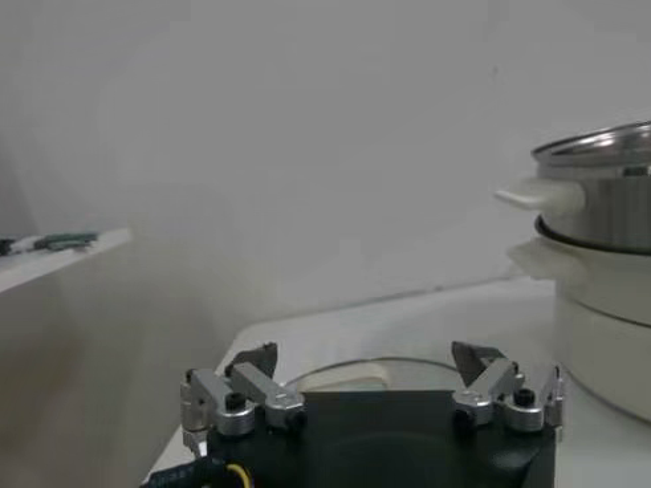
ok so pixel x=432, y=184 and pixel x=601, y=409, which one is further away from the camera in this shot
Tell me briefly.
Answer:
pixel x=432, y=184
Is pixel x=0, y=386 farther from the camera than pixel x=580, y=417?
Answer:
Yes.
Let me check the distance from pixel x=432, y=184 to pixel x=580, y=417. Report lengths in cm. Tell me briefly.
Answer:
Around 40.6 centimeters, point to point.
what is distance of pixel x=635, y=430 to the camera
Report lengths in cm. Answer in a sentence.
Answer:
It's about 33.2 centimeters away.
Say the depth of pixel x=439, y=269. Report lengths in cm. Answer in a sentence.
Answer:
I'd estimate 71.7 centimeters.
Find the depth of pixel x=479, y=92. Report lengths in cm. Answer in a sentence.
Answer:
Its depth is about 64.4 centimeters.
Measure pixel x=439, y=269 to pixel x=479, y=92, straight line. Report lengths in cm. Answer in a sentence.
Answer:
I get 28.3 centimeters.
